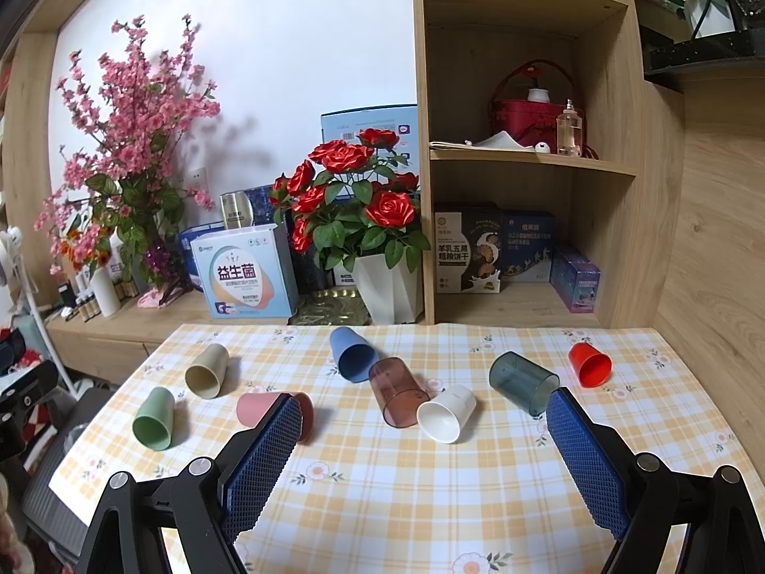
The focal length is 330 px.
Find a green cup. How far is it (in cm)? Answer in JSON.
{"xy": [155, 418], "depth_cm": 35.5}
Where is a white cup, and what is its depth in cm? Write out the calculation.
Position in the image: (442, 416)
Edges: (424, 431), (475, 400)
Span in the image = √((475 - 424)² + (431 - 400)²) = 60 px
Real span ≈ 8.2 cm
Depth = focal length × real span / span in the image = 330 × 8.2 / 60 = 45.1 cm
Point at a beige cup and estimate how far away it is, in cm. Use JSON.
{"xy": [206, 375], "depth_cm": 50.3}
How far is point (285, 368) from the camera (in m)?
0.572
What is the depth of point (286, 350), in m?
0.624
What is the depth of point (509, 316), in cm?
76.0
